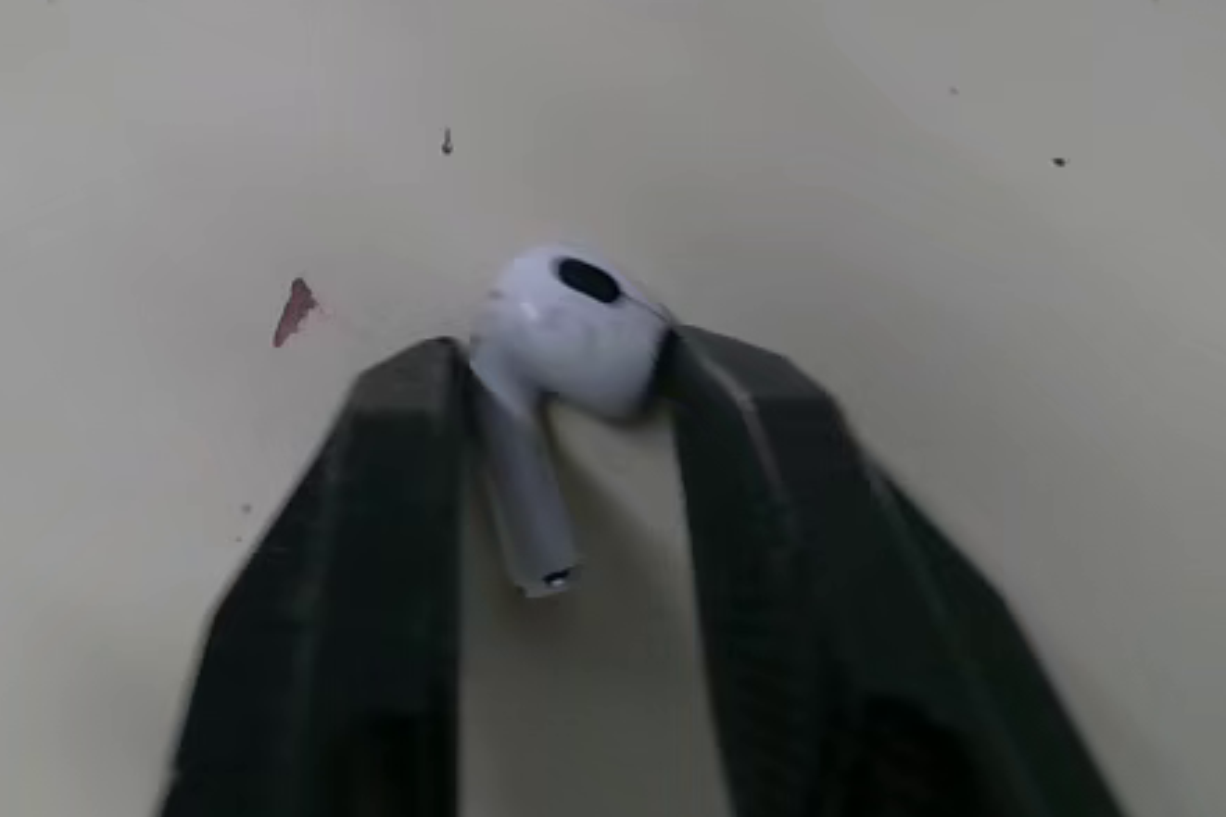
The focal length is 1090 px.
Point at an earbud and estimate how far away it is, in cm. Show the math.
Pixel: (565, 329)
Edges: (496, 526), (601, 262)
Apparent span = √((601 − 496)² + (526 − 262)²) = 284 px
True span ≈ 2.7 cm
Depth = focal length × true span ÷ apparent span = 1090 × 2.7 ÷ 284 = 10.4 cm
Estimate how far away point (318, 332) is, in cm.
11.0
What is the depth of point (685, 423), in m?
0.087
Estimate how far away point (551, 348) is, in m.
0.097
